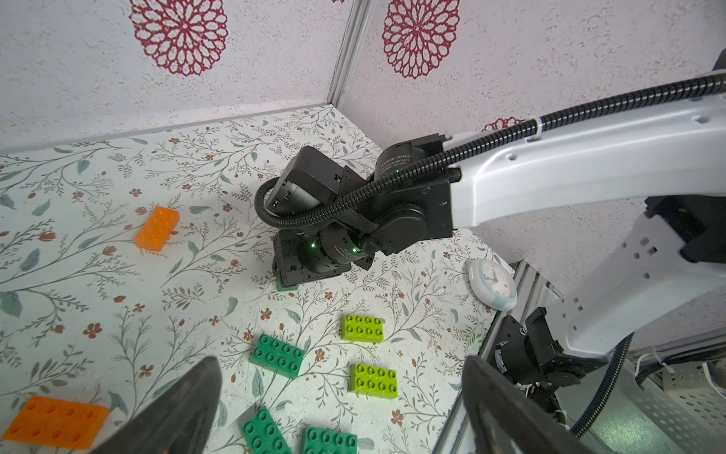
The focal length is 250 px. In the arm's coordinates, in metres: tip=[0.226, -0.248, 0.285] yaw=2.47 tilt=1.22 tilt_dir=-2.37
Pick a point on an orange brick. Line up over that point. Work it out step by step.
Orange brick: at (55, 422)
Spot straight below the gripper: (269, 433)
Offset right in the image ~ -0.197 m
Offset up in the image ~ 0.002 m
Image right, in the arm's axes = (cos(yaw), sin(yaw)) = (cos(2.47), sin(2.47)) = (-0.783, 0.622)
Image up, in the arm's axes = (-sin(yaw), cos(yaw)) = (-0.622, -0.783)
Move = offset right * image right + offset up * image up = -0.197 * (-0.783, 0.622) + 0.002 * (-0.622, -0.783) = (0.153, -0.124) m
New position = tip + move = (0.226, -0.248) + (0.153, -0.124) = (0.379, -0.372) m
Length of the move = sqrt(0.153**2 + (-0.124)**2) = 0.197 m
Lined up before the move (within 0.02 m)? 0.197 >= 0.02, so no
